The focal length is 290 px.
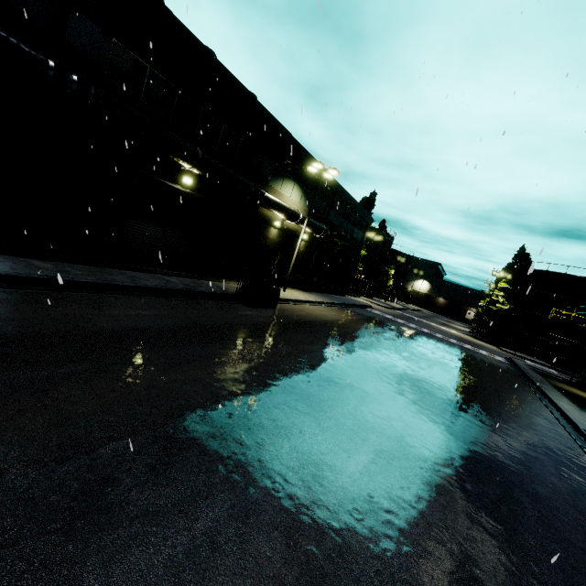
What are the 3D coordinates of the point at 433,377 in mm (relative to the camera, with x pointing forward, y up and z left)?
(13008, -3760, -6240)

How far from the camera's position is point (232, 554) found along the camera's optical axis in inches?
121

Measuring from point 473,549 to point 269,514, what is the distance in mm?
3038

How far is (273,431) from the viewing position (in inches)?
211

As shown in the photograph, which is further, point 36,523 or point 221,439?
point 221,439

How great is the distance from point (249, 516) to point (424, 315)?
65.3m

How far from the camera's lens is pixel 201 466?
406 cm

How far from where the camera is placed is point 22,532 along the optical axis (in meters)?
2.67

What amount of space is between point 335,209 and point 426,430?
985 inches

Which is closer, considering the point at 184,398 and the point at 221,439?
the point at 221,439

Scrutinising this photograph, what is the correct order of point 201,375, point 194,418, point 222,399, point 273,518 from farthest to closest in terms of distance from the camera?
1. point 201,375
2. point 222,399
3. point 194,418
4. point 273,518

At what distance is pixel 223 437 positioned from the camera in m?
4.79

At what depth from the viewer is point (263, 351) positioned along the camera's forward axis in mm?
9344

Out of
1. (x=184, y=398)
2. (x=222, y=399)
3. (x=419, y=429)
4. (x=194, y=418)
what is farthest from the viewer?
(x=419, y=429)

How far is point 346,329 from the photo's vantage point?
1773 centimetres

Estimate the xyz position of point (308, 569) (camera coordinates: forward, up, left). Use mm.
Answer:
(3168, -2985, -163)

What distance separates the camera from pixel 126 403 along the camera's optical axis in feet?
15.9

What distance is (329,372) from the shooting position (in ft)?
30.8

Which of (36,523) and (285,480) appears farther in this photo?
(285,480)

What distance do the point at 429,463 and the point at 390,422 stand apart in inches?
53.4

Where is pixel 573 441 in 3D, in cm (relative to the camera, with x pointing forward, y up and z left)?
(1048, -532, -1003)

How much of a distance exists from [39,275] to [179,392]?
6.61 meters

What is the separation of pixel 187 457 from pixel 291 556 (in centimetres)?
183
